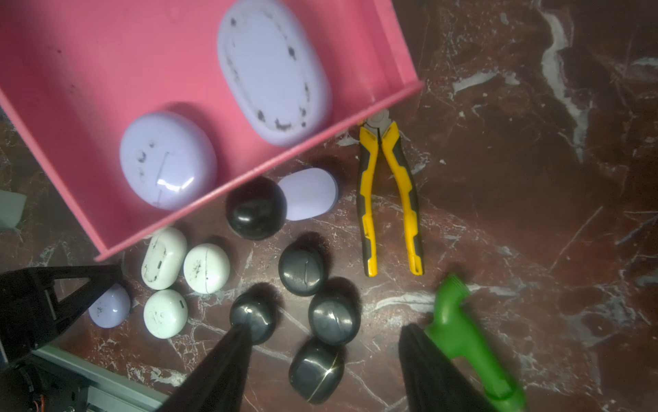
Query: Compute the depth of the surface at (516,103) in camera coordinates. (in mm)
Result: 190 millimeters
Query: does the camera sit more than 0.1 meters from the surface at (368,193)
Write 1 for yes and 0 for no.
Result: 1
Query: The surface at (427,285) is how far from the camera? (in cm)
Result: 21.0 centimeters
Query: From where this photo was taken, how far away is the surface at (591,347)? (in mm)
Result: 184 millimeters
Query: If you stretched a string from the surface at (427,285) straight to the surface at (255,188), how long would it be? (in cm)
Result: 18.0 centimeters
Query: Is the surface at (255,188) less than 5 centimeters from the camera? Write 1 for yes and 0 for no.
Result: 0
